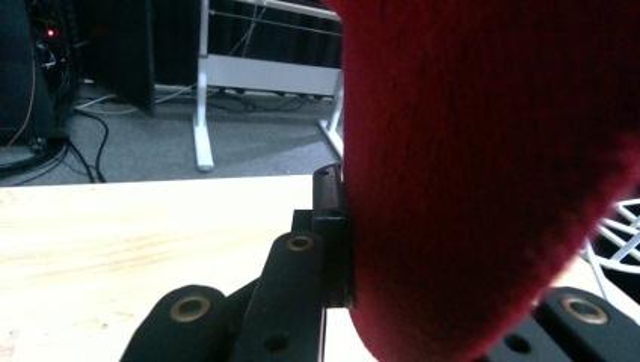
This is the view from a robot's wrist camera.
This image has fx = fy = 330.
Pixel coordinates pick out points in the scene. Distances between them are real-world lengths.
Question: How far apart, point to point, are point (x=71, y=125) and point (x=32, y=94)? Answer in a sentence.
Answer: A straight line from point (x=71, y=125) to point (x=32, y=94) would be 1.0 ft long.

Question: What's the length of the vector from point (x=129, y=68) to point (x=41, y=73)? Answer in a sentence.
Answer: The distance of point (x=129, y=68) from point (x=41, y=73) is about 1.1 ft.

Question: Point (x=71, y=125): more than 7 ft from the lens or not? Answer yes or no.
Answer: No

Question: In this picture, how far from the camera is point (x=254, y=112)? Answer in a sentence.
Answer: Judging by eye, point (x=254, y=112) is 6.3 ft from the camera.

Question: What's the camera depth reading for point (x=266, y=128)? Answer in a sentence.
Answer: The depth of point (x=266, y=128) is 5.9 ft.

Question: Tell me the distance between the camera and point (x=216, y=101). Answer in a sentence.
Answer: The distance between the camera and point (x=216, y=101) comes out to 6.3 ft.

Question: Find the distance between point (x=266, y=128) and point (x=254, y=112). Answer in a sentence.
Answer: Between point (x=266, y=128) and point (x=254, y=112), the distance is 0.7 ft.

